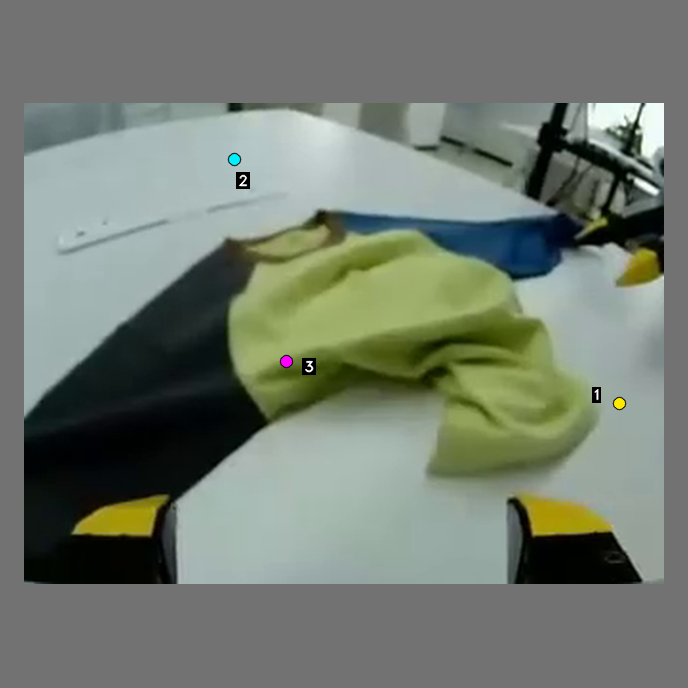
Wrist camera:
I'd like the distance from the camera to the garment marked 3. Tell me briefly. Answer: Looks like 9 inches.
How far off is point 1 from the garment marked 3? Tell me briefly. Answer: Straight line: 11 inches.
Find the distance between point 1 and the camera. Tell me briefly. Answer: I'd say 11 inches.
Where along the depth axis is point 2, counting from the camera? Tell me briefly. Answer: It's about 24 inches away.
